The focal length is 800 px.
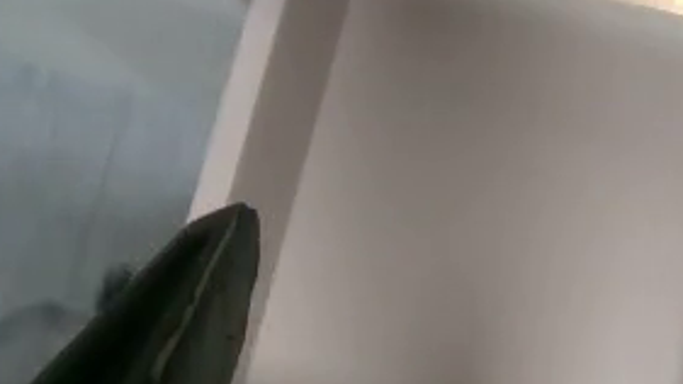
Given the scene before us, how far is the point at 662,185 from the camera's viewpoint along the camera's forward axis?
54.7 centimetres

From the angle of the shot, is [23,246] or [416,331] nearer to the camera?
[416,331]

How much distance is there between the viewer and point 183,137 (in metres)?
0.988

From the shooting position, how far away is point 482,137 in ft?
1.863

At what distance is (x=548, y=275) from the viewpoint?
54.6cm

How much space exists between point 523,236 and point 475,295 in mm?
54

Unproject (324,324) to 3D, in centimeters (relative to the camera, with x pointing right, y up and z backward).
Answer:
(-1.0, -9.3, -56.2)

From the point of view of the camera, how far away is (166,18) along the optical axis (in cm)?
58.6

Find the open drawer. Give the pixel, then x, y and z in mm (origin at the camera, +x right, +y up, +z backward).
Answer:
(533, 297), at (135, -75, -545)

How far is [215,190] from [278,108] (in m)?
0.074

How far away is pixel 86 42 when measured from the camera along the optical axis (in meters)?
0.729

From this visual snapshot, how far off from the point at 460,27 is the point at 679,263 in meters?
0.233

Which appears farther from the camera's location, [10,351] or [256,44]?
[10,351]

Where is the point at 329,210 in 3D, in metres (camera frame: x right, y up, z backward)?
(-0.006, -0.013, -0.569)

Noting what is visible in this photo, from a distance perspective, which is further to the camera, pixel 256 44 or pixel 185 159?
pixel 185 159

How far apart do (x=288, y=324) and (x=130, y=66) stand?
32.7 cm

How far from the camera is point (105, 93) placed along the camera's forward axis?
1.008 metres

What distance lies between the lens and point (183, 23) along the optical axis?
588mm
